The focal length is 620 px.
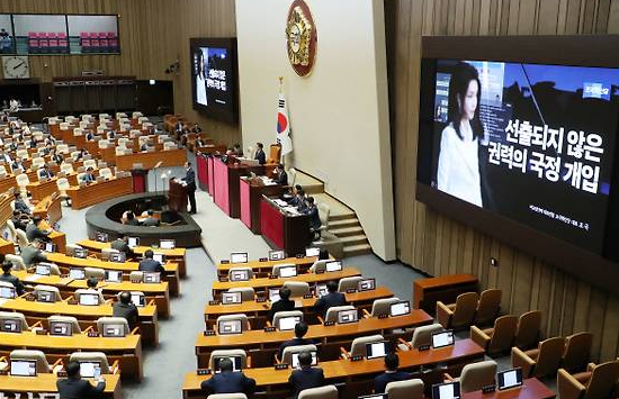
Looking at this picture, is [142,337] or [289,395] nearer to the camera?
[289,395]

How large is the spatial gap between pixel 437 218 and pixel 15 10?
23918mm

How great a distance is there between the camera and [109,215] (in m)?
15.4

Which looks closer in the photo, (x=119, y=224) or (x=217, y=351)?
(x=217, y=351)

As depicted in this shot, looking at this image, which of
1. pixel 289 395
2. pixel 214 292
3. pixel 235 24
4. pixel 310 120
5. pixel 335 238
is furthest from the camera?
pixel 235 24

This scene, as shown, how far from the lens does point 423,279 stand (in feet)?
36.9

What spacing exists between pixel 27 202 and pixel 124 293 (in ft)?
29.1

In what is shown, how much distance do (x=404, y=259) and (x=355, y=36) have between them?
4615mm

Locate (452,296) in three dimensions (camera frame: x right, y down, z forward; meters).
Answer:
(2.35, 1.59, 10.28)

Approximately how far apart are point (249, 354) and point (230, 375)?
1.35m

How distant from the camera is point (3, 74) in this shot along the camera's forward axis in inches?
1104

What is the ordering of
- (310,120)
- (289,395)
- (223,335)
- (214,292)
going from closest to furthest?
(289,395)
(223,335)
(214,292)
(310,120)

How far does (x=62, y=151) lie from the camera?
70.7ft

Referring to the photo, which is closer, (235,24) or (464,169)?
(464,169)

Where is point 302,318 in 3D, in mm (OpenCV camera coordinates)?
(-98, 1584, 8279)

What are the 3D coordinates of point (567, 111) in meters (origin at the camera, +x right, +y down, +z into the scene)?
(3.23, -1.10, 7.92)

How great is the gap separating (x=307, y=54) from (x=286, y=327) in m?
8.73

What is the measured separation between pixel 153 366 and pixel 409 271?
18.6 ft

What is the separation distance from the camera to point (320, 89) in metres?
14.9

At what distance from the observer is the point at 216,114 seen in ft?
75.8

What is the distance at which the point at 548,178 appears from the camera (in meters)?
8.28

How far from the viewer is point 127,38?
29973 millimetres

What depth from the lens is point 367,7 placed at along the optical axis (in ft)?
39.4
